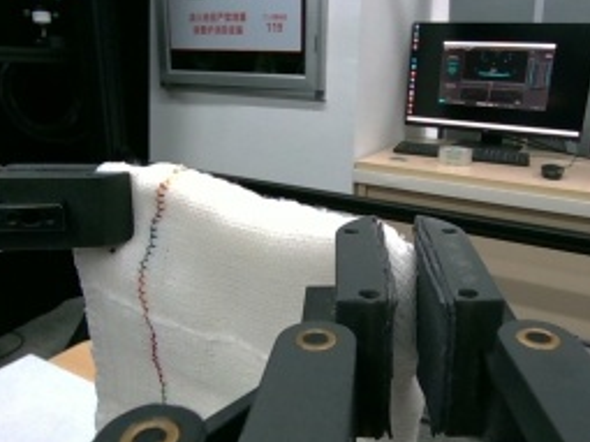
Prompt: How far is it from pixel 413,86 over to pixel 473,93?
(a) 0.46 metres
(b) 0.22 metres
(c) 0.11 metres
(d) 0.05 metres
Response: (b) 0.22 metres

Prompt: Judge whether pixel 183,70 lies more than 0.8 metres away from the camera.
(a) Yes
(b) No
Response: (a) Yes

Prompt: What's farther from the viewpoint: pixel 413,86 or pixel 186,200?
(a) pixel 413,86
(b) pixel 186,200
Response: (a) pixel 413,86

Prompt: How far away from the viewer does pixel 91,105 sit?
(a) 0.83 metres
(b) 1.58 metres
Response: (b) 1.58 metres

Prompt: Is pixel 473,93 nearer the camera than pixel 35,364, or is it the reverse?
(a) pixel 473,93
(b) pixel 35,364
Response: (b) pixel 35,364

